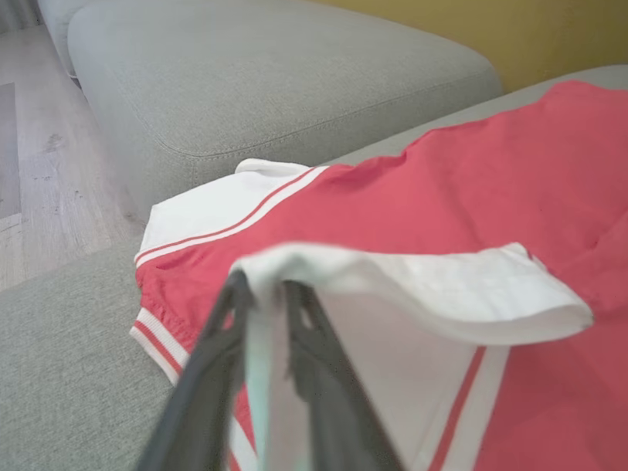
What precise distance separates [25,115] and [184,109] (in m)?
1.29

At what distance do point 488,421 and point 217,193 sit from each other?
0.705ft

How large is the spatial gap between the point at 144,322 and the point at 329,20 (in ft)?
2.32

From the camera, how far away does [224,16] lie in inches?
28.72

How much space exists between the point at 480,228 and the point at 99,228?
83.7 centimetres

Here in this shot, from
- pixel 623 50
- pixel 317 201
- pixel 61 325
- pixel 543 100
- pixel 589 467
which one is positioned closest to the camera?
pixel 589 467

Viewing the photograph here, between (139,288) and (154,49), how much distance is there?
563mm

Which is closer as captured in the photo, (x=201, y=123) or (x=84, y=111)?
(x=201, y=123)

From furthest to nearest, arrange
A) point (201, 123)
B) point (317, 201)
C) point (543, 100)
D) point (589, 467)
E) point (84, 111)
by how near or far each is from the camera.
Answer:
point (84, 111)
point (201, 123)
point (543, 100)
point (317, 201)
point (589, 467)

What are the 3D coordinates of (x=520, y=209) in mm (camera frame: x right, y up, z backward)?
(123, 15, -242)

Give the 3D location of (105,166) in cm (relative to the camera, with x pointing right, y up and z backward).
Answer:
(-59.6, 20.0, -101.9)

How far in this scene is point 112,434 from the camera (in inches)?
5.48

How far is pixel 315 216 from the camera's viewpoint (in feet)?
0.81

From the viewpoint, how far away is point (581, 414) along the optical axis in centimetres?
14.4

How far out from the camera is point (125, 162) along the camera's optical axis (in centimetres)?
55.2

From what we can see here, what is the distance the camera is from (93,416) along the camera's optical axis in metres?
0.14

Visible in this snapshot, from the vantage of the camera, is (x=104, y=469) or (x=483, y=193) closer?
(x=104, y=469)

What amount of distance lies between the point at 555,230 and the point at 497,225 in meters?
0.03

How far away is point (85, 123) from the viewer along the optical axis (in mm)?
1240

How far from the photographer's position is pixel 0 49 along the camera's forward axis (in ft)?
6.72

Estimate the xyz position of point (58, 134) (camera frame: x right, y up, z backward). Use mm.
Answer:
(-862, 345, -1180)

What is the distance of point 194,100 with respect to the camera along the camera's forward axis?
1.535 feet

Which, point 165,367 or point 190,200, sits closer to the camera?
point 165,367
